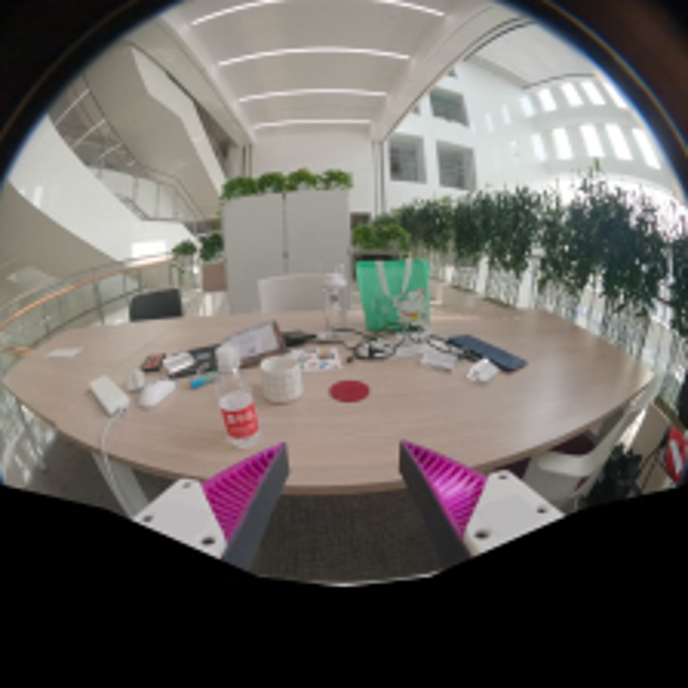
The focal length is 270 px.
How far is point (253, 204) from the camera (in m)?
2.777
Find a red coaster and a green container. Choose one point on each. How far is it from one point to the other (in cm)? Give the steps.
Red coaster: at (348, 391), depth ≈ 59.8 cm
Green container: at (394, 296), depth ≈ 92.8 cm
Offset across the image ≈ 31.9 cm
Depth offset = 92.8 - 59.8 = 33.0 cm
Total distance = √(offset across the image² + depth offset²) = √(31.9² + 33.0²) = 45.9 cm
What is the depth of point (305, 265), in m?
3.141
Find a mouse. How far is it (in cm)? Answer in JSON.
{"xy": [152, 394], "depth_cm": 50.1}
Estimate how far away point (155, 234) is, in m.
3.693
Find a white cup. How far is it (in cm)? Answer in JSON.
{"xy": [284, 382], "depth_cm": 53.3}
